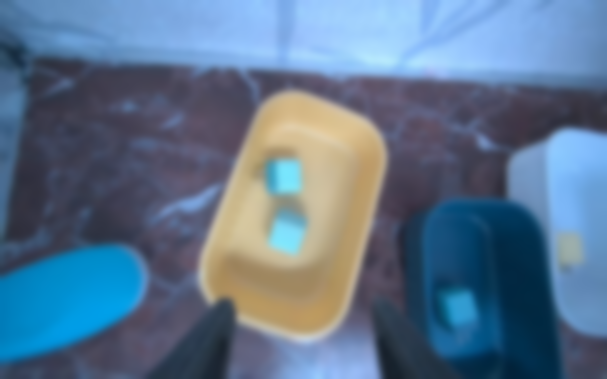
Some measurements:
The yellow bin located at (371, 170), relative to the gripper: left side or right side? right
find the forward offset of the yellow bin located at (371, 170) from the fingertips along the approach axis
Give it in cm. approximately 19.2 cm
